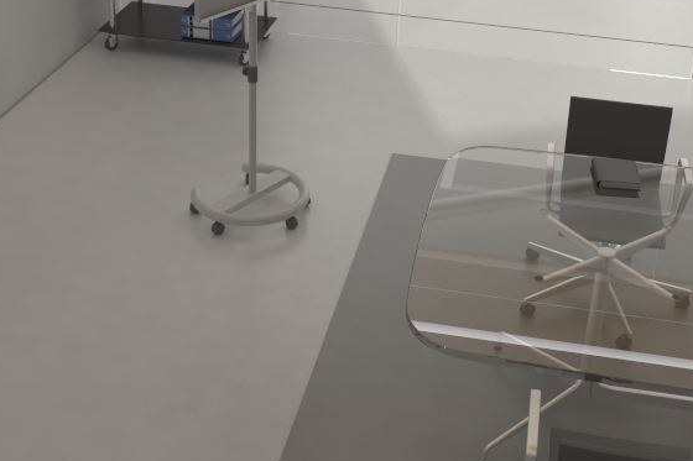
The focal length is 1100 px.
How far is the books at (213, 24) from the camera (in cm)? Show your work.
Opposite edges: (180, 21), (243, 13)
True span ~ 38.9 cm
Span in pixels = sqrt((243 - 180)**2 + (21 - 13)**2) = 64 px
Distance = focal length * true span / span in pixels = 1100 * 38.9 / 64 = 668.6 cm
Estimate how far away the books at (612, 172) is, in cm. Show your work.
Opposite edges: (591, 173), (640, 175)
True span ~ 18.4 cm
Span in pixels = sqrt((640 - 591)**2 + (175 - 173)**2) = 49 px
Distance = focal length * true span / span in pixels = 1100 * 18.4 / 49 = 413.1 cm
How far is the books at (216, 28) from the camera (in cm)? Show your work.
Opposite edges: (181, 28), (244, 26)
True span ~ 38.8 cm
Span in pixels = sqrt((244 - 181)**2 + (28 - 26)**2) = 63 px
Distance = focal length * true span / span in pixels = 1100 * 38.8 / 63 = 677.5 cm
